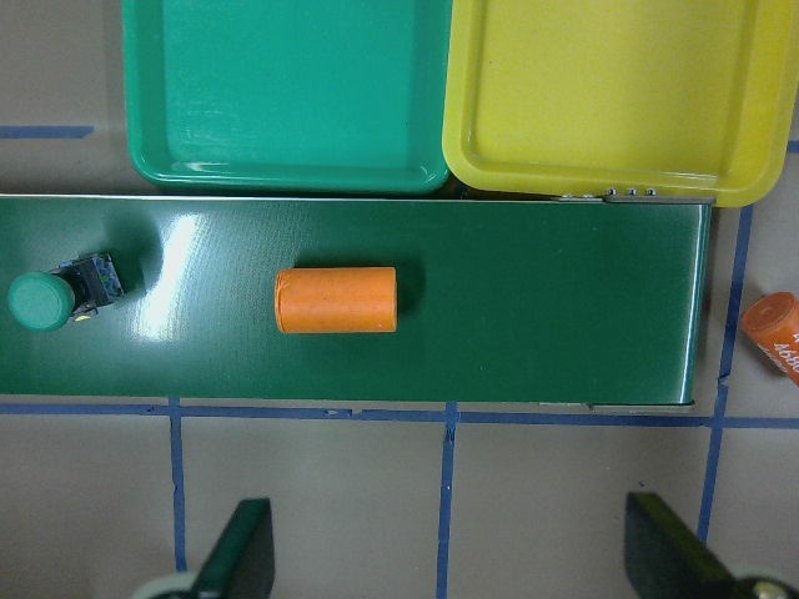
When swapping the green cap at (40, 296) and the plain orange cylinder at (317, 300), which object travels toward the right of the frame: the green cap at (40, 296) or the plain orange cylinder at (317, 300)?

the green cap

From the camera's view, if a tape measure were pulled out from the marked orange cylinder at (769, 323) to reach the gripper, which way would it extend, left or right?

left

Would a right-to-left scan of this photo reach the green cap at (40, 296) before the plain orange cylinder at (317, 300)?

no

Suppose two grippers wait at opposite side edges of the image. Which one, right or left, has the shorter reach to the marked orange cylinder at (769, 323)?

right

